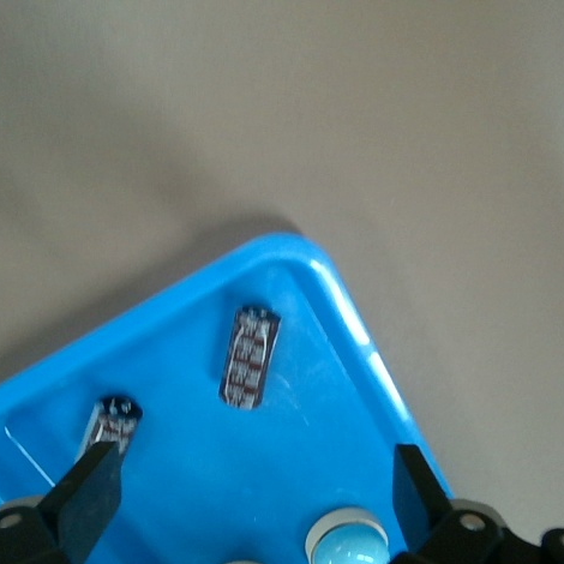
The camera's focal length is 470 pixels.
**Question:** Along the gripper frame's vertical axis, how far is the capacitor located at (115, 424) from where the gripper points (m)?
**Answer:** 0.03 m down

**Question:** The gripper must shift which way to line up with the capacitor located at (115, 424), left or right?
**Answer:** Left

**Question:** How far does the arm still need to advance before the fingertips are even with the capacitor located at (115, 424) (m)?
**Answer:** 0.12 m

